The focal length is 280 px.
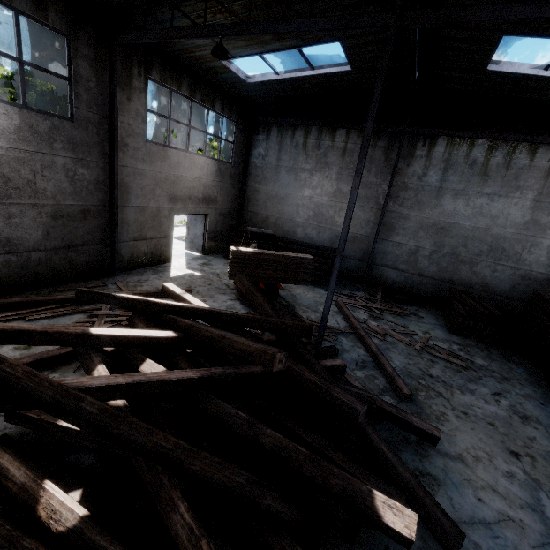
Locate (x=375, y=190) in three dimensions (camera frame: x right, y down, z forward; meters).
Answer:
(4.83, -4.06, 13.52)

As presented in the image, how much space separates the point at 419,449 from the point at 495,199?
11214mm

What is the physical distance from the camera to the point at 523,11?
15.0 ft

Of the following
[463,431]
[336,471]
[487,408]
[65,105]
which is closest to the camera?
[336,471]

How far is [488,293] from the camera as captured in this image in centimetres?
1234

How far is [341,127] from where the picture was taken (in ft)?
44.2

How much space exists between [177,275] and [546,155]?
49.3ft

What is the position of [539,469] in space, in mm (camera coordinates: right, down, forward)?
(4742, 3475, 4987)

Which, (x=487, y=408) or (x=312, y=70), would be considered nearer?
(x=487, y=408)

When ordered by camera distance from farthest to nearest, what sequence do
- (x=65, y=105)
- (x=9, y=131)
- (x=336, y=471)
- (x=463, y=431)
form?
1. (x=65, y=105)
2. (x=9, y=131)
3. (x=463, y=431)
4. (x=336, y=471)

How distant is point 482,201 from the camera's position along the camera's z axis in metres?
11.8

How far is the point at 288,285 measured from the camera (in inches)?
495

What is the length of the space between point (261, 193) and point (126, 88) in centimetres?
812

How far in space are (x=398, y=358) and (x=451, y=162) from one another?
9.17m

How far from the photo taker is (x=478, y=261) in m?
12.3

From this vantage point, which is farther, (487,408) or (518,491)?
(487,408)

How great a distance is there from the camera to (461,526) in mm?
3832

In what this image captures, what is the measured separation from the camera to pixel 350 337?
28.5ft

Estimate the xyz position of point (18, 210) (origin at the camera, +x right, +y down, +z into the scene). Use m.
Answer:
(-6.76, -1.70, 7.54)

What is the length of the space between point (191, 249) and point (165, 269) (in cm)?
368

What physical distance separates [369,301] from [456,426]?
22.6 feet

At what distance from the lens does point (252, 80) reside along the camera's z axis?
39.2 feet

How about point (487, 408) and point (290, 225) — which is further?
point (290, 225)
